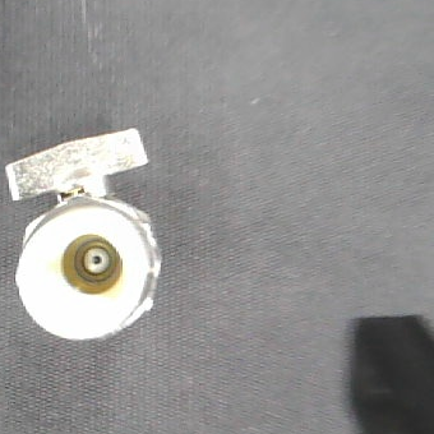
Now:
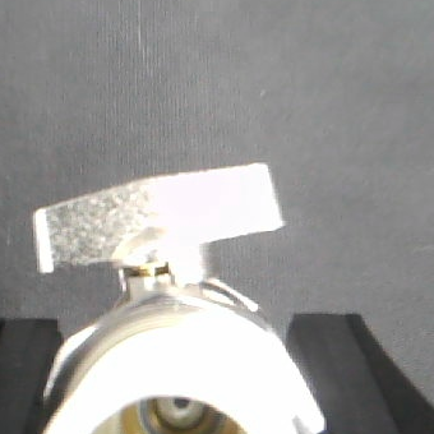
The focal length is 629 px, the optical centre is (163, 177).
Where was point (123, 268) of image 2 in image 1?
moved
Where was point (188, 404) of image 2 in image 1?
moved
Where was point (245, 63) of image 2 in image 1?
[205, 60]
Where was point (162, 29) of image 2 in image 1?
[88, 7]
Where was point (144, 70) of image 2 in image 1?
[63, 69]
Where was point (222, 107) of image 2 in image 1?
[172, 126]
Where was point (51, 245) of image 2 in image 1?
moved
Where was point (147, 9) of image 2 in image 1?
out of view
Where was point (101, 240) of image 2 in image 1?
moved
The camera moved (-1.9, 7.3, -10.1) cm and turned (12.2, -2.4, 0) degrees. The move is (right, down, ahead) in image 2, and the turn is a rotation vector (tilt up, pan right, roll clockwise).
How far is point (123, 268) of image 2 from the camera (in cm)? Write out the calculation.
Match in image 1: it moved, so can't triangulate
Estimated depth ≈ 12.2 cm
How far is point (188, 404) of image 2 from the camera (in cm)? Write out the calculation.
Match in image 1: it moved, so can't triangulate
Estimated depth ≈ 11.7 cm
